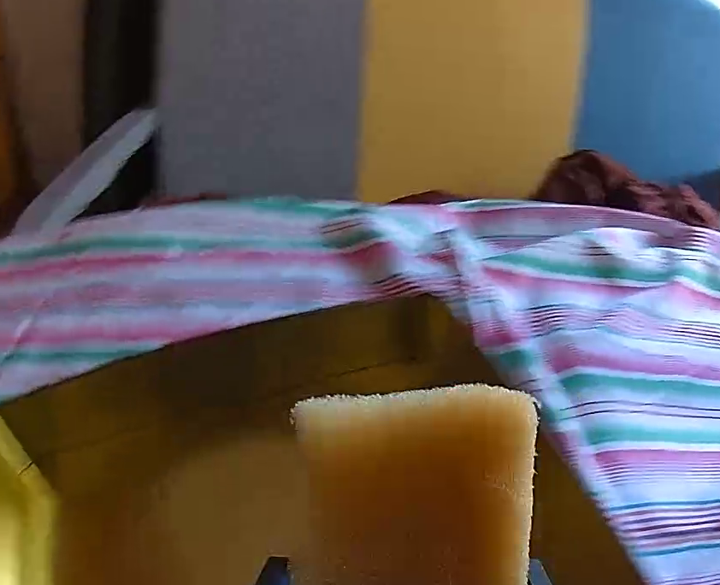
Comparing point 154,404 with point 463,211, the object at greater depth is point 463,211.
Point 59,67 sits 107.9 centimetres from the camera.
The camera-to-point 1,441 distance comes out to 23.6 centimetres.
